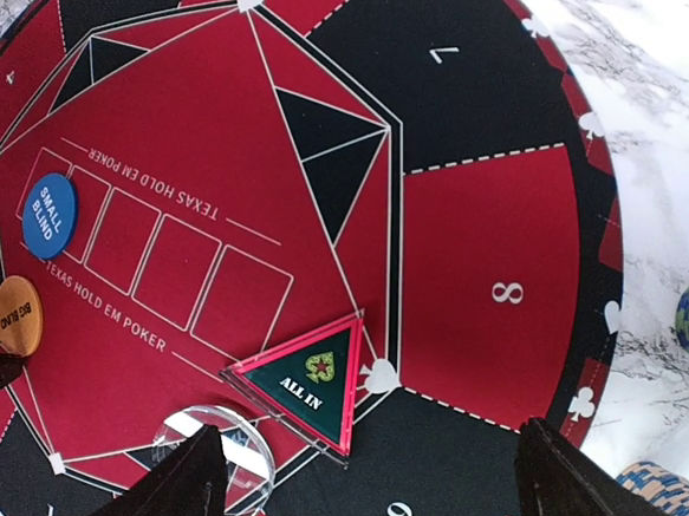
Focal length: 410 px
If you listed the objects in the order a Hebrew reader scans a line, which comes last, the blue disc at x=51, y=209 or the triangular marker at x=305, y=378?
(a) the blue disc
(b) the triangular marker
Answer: a
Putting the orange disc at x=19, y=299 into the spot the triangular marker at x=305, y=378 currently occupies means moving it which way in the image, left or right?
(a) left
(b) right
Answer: b
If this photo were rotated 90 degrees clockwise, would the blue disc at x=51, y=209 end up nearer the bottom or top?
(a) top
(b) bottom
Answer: a
